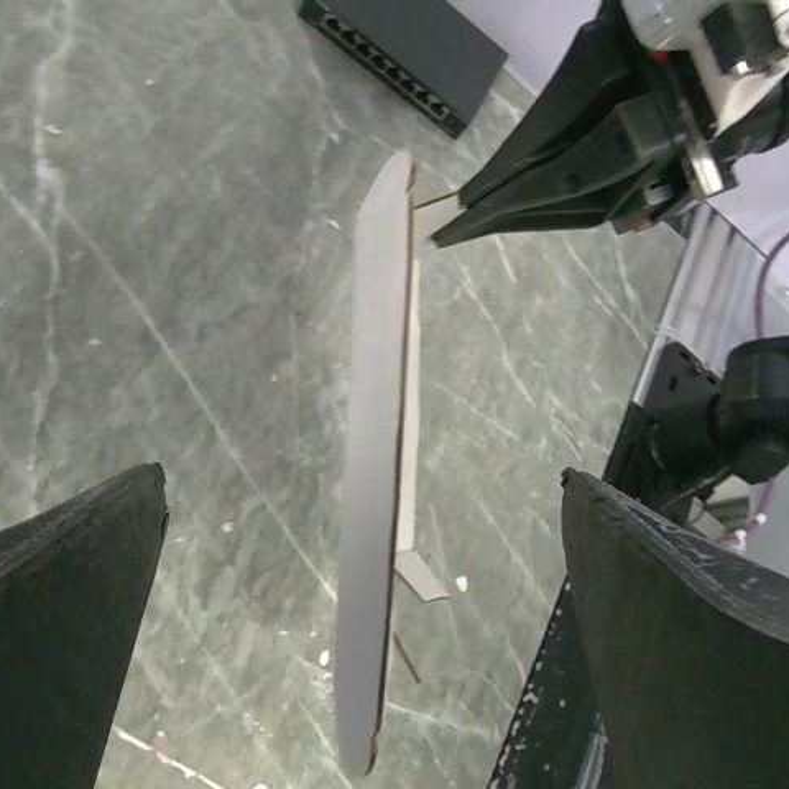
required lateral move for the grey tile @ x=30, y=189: left
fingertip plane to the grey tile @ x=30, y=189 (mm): 276
